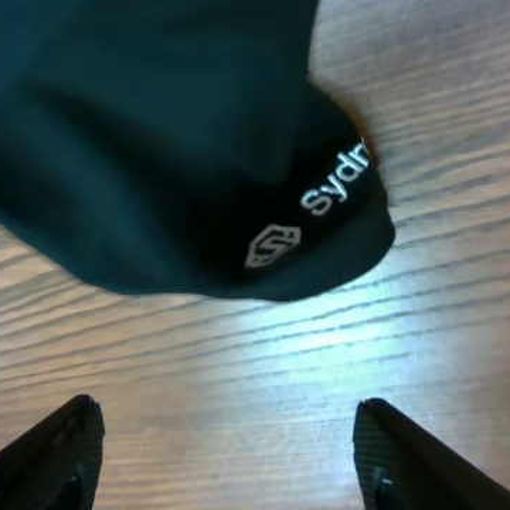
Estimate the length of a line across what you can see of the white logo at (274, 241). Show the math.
Actual size ≈ 2.0 cm
Opposite edges: (245, 262), (294, 227)
Apparent size = √((294 - 245)² + (262 - 227)²) = 60 px
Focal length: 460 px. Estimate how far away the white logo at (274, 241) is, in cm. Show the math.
Depth = focal length × actual size / apparent size = 460 × 2.0 / 60 = 15.3 cm
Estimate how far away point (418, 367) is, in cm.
19.2
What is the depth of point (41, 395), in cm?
24.4
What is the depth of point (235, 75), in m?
0.146
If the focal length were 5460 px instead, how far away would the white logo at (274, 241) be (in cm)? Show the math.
Depth = focal length × actual size / apparent size = 5460 × 2.0 / 60 = 182.0 cm
